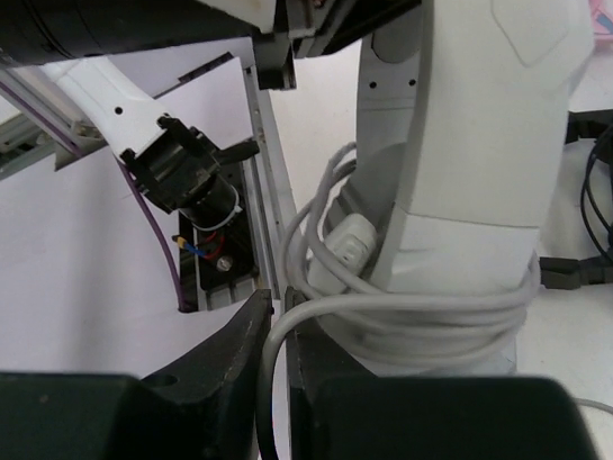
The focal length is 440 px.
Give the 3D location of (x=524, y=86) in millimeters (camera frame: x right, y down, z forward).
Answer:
(51, -34, 106)

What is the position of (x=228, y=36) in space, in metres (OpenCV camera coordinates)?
(-0.024, -0.061, 0.140)

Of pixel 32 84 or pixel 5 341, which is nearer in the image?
pixel 5 341

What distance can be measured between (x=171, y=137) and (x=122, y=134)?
43mm

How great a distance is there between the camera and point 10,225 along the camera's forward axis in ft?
2.37

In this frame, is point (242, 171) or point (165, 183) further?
point (242, 171)

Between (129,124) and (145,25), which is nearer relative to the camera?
(145,25)

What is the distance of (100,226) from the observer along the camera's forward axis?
0.63m

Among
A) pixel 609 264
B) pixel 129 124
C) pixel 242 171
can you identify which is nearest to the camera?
pixel 609 264

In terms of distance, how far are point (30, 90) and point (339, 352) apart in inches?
29.55

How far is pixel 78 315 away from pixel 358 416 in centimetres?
59.9

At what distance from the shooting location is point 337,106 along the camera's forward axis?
1.832 ft

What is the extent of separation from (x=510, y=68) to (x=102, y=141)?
0.75 m

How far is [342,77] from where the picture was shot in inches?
22.94

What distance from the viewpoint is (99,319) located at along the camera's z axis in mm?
533

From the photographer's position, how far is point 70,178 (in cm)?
72.2

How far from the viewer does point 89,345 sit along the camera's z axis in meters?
0.52

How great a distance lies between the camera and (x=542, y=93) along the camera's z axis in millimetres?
105

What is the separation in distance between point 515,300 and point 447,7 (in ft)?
0.25

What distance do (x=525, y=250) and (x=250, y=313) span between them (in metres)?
0.07

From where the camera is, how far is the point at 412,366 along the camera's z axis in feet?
0.45

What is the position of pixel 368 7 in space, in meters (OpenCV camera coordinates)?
(0.023, -0.083, 0.168)

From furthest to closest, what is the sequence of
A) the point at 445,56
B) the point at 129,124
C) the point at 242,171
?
the point at 242,171 > the point at 129,124 > the point at 445,56
